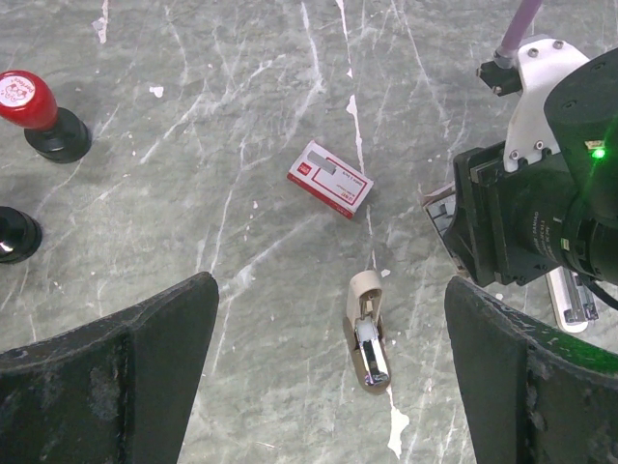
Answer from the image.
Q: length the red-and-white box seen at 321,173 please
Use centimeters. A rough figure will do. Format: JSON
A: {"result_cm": 7}
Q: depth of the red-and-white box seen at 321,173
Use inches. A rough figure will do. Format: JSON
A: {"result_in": 14}
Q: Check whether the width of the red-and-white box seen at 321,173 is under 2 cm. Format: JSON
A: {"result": false}
